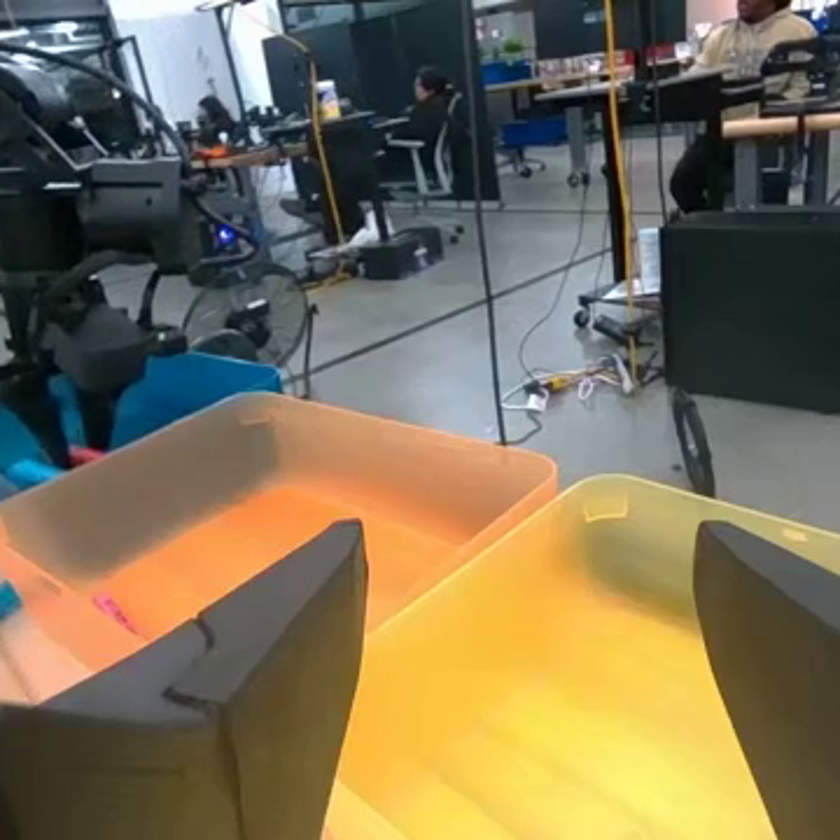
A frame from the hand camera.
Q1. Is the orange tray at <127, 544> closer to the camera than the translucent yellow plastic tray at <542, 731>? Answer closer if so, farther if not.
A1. farther

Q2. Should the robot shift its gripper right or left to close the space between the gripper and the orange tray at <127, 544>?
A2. left

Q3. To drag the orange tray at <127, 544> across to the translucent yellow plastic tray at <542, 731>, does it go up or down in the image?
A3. down

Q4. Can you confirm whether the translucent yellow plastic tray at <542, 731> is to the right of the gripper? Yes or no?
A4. yes

